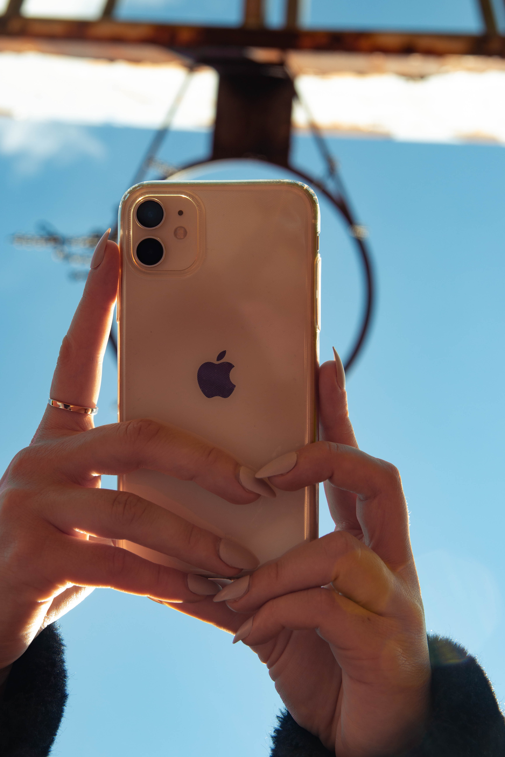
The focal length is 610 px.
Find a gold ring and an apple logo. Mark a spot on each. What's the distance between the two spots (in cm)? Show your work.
Gold ring: at (73, 407), depth ~ 23.8 cm
Apple logo: at (216, 378), depth ~ 23.6 cm
Offset across the image ~ 5.7 cm
Depth offset = 23.8 - 23.6 = 0.2 cm
Straight-line distance = sqrt(offset across the image**2 + depth offset**2) = sqrt(5.7**2 + 0.2**2) = 5.7 cm
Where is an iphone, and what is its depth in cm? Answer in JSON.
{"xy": [223, 341], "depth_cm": 23.5}
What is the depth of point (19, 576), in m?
0.20
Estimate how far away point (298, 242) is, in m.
0.24
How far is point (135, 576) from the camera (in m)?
0.21
